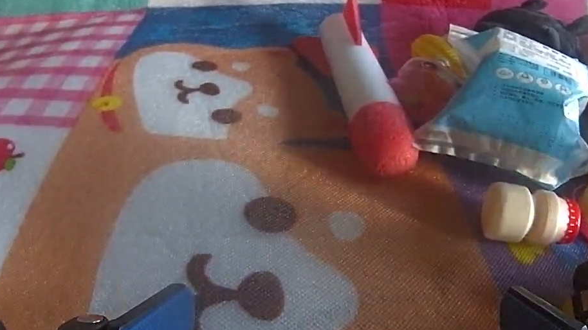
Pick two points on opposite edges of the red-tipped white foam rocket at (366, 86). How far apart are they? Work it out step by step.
Real span ≈ 2.8 cm
Edges: (339, 97), (387, 78)
Span in pixels = sqrt((387 - 339)^2 + (97 - 78)^2) = 52 px
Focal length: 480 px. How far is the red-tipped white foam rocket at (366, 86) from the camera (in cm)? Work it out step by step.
Distance from the camera = focal length * real span / span in pixels = 480 * 2.8 / 52 = 25.8 cm
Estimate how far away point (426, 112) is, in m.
0.25
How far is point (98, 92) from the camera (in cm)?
25.3
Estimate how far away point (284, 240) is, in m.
0.19
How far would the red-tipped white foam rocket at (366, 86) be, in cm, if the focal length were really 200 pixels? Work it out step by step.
Distance from the camera = focal length * real span / span in pixels = 200 * 2.8 / 52 = 10.8 cm
